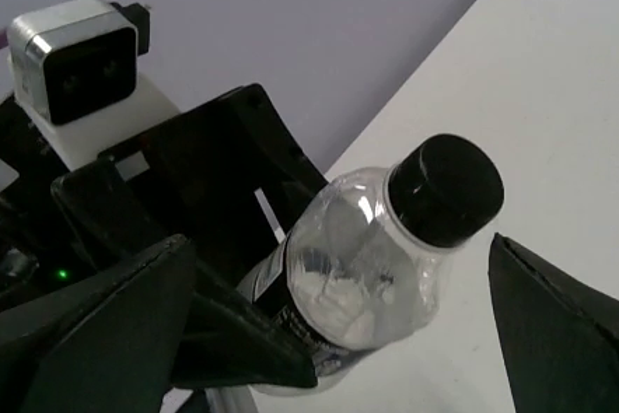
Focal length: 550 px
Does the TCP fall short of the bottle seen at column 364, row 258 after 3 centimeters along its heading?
No.

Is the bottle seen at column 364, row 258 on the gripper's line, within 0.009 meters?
No.

